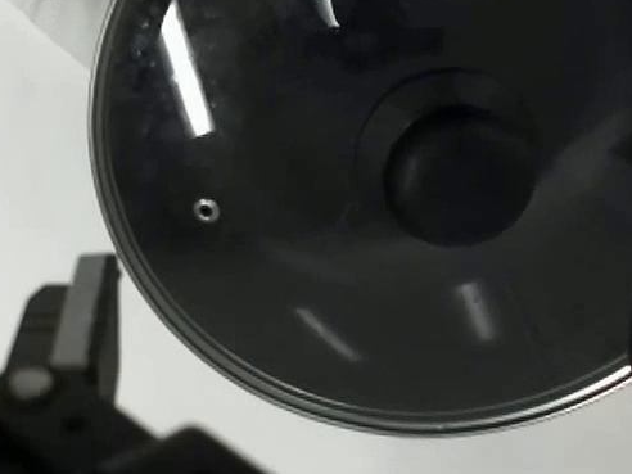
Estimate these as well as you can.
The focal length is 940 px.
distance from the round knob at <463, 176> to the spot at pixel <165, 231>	11.6 centimeters.
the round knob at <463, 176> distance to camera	29.0 centimeters.
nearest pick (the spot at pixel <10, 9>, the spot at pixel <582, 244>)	The spot at pixel <582, 244>.
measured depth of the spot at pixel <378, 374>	38.1 centimeters.
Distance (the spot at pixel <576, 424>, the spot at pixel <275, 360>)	21.3 centimeters.
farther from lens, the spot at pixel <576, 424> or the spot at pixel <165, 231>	The spot at pixel <576, 424>.
